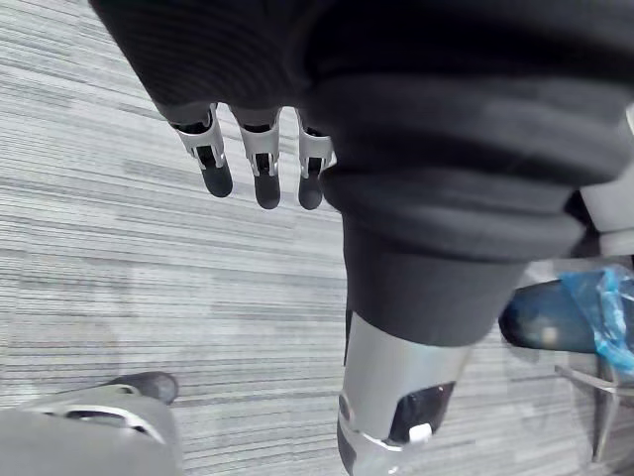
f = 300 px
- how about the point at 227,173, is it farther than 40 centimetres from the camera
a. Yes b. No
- b
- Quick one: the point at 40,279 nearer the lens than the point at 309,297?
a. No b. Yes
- b
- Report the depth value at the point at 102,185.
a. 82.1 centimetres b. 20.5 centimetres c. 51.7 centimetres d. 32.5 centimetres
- c
